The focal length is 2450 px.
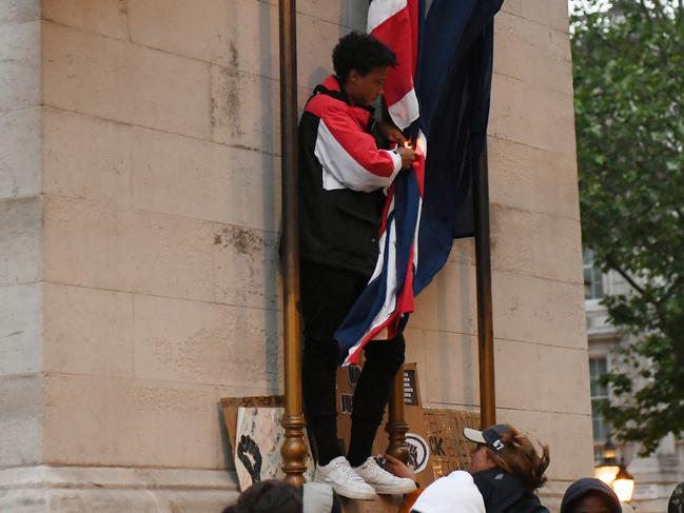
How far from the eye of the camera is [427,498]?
394 inches

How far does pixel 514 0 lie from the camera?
53.1 ft

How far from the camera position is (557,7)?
16.7 meters

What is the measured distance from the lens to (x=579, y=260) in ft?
53.6

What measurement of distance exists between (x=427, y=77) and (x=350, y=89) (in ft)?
2.90

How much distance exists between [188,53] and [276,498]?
20.3 ft

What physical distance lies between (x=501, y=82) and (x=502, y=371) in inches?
76.6

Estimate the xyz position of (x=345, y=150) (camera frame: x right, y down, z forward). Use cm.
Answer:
(2, -56, 1300)

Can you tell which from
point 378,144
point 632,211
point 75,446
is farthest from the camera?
point 632,211

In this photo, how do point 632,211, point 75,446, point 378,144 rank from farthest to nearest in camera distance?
point 632,211 > point 378,144 > point 75,446

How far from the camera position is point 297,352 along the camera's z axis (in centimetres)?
1269

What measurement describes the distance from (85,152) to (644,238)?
29.5m

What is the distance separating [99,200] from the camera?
1210 cm

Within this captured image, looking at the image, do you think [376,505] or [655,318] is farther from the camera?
[655,318]

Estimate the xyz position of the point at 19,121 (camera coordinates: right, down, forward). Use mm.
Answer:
(-1572, -658, 11959)

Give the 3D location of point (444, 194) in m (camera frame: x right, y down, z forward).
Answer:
(0.61, -0.37, 14.66)

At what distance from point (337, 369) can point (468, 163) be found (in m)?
1.88

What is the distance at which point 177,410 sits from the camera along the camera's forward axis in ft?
40.4

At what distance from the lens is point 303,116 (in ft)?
44.1

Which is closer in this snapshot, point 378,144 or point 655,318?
point 378,144

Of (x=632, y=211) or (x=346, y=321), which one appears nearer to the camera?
(x=346, y=321)

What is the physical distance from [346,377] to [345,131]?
1530 millimetres

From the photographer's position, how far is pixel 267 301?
13.2 metres
